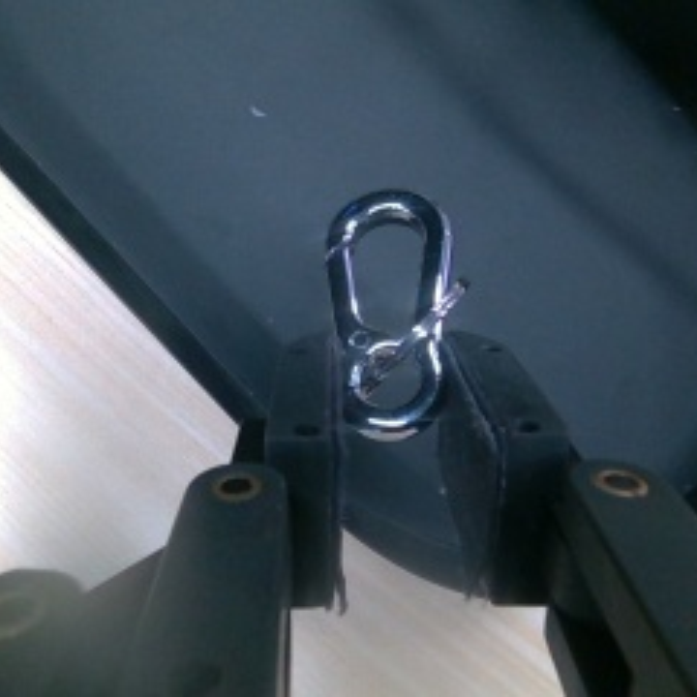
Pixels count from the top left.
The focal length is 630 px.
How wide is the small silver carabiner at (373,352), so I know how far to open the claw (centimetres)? 1.9 centimetres.
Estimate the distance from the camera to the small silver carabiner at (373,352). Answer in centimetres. 10.4 centimetres.
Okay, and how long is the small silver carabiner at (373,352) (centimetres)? 4.2 centimetres.
